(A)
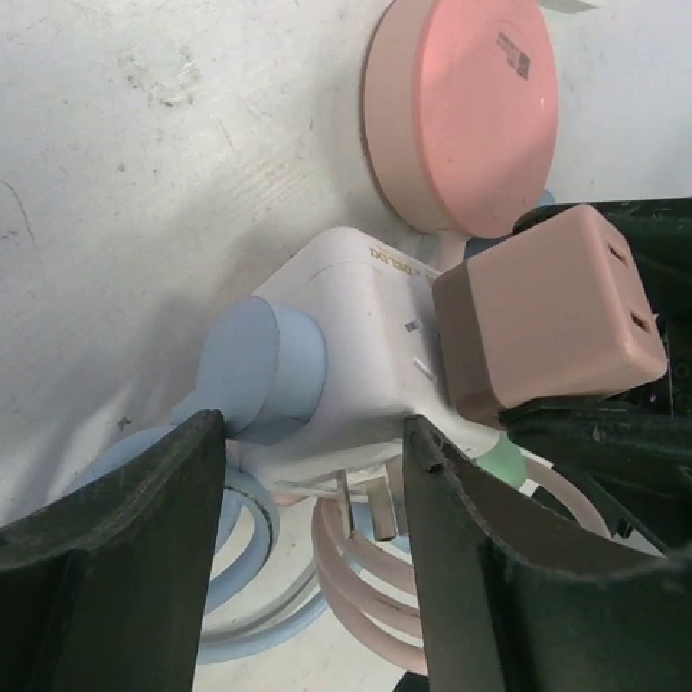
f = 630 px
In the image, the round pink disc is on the right.
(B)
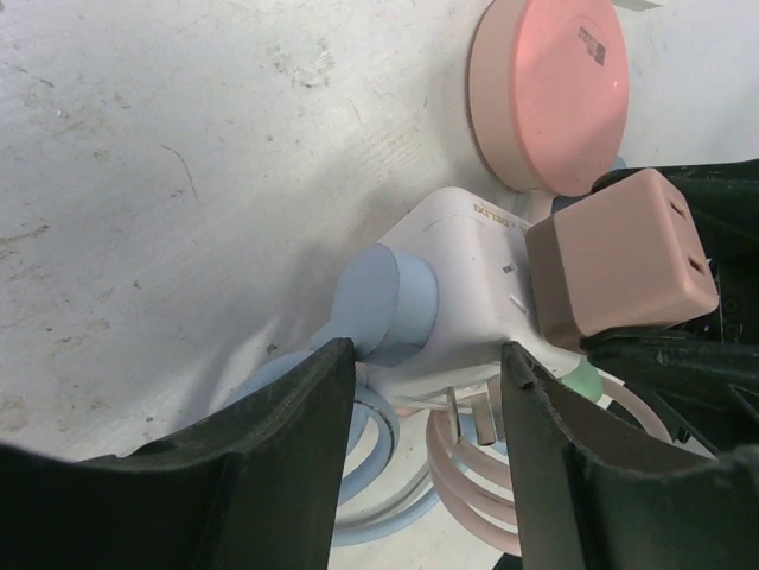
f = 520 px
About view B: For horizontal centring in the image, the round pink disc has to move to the left.
